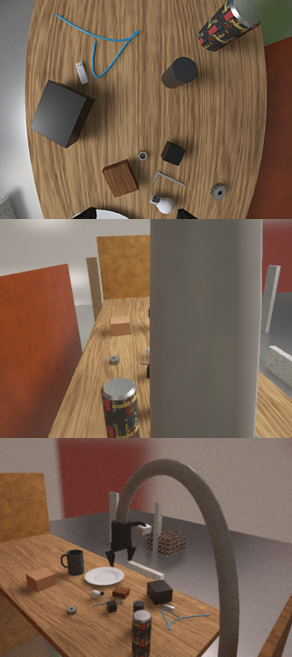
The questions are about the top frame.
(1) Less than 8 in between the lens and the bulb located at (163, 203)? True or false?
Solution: false
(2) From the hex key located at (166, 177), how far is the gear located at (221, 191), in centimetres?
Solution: around 12.9 cm
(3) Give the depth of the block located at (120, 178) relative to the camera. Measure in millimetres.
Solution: around 279 mm
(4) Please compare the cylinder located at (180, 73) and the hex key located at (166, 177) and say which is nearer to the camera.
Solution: the cylinder
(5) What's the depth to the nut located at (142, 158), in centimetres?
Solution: around 30.0 cm
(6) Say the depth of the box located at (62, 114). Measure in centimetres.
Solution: around 24.0 cm
